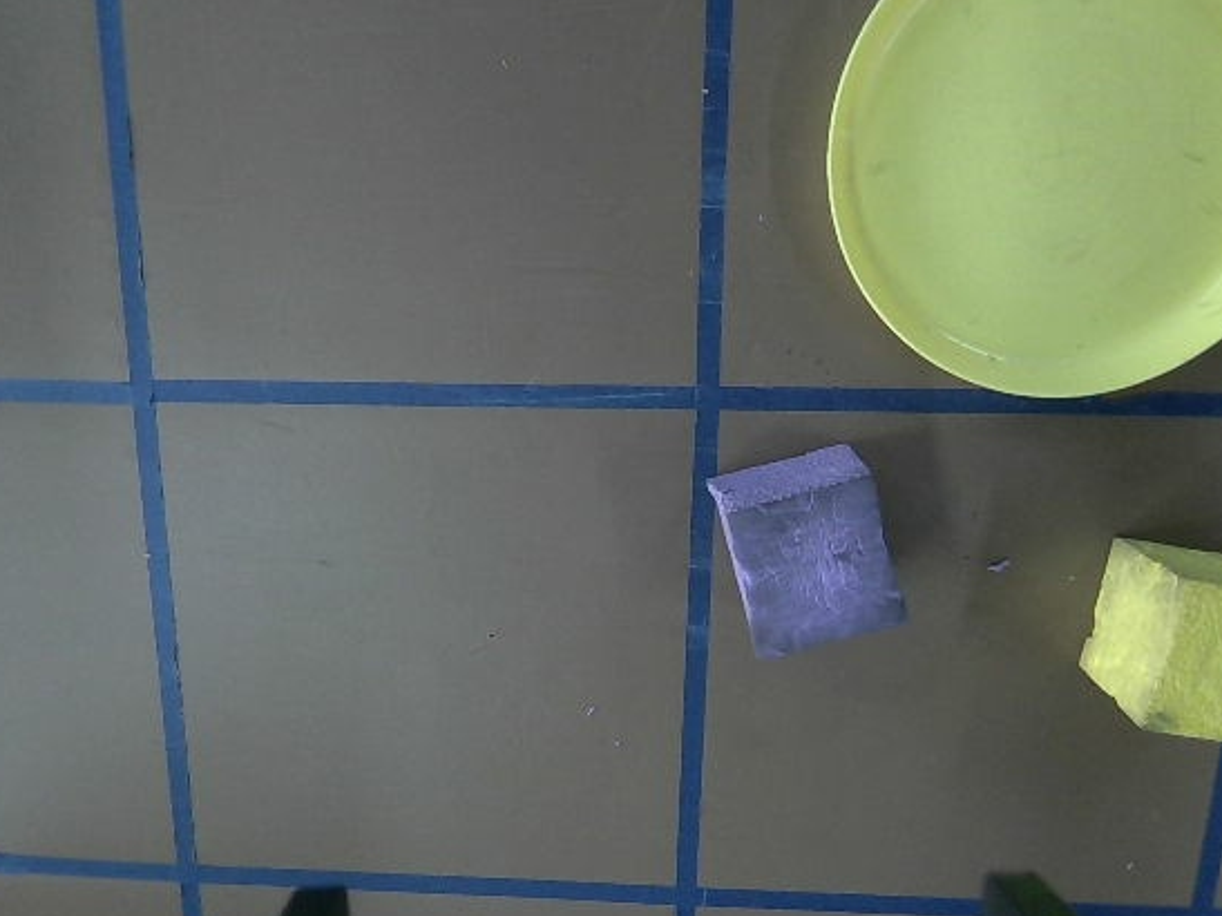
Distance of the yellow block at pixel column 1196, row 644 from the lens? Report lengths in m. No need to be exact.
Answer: 0.39
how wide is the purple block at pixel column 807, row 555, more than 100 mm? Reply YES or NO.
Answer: NO
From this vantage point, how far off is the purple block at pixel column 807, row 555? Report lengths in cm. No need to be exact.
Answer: 39
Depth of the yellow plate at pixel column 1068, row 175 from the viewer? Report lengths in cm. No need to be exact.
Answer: 40
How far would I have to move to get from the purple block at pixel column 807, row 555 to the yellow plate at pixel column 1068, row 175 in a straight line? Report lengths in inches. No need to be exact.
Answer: 7
